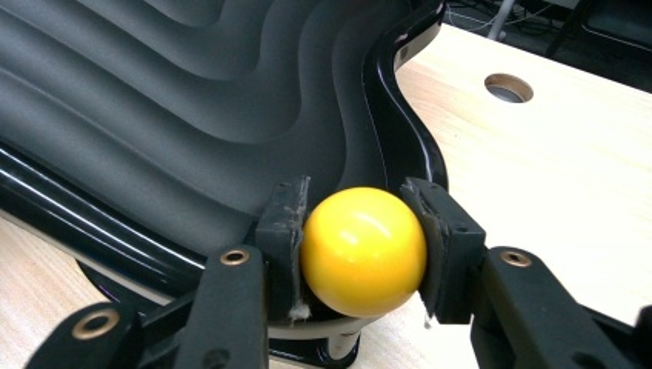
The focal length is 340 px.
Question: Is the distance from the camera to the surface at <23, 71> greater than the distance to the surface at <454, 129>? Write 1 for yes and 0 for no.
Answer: 0

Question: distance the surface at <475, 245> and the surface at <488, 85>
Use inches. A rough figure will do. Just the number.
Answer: 14

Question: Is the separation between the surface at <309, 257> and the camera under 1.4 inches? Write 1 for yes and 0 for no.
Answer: 0

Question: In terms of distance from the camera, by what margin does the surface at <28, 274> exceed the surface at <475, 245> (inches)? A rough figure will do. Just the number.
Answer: 6

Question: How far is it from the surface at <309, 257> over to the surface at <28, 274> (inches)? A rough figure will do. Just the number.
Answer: 9

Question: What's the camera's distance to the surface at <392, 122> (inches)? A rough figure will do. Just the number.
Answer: 6

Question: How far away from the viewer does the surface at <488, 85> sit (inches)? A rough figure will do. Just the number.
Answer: 14

